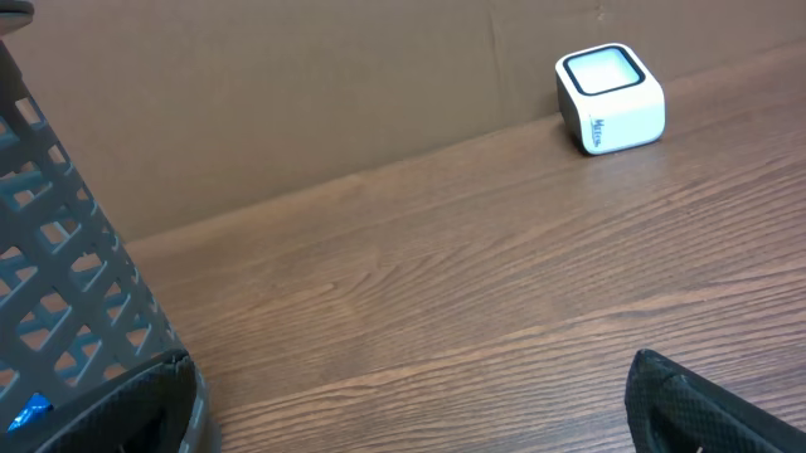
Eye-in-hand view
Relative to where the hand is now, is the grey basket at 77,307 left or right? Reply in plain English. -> The grey basket at 77,307 is positioned to the gripper's left.
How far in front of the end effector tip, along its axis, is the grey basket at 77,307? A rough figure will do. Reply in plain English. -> For the fingertips to be even with the grey basket at 77,307, the arm must advance 3 in.
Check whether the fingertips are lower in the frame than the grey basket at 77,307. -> Yes.
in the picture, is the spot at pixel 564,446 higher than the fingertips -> No.
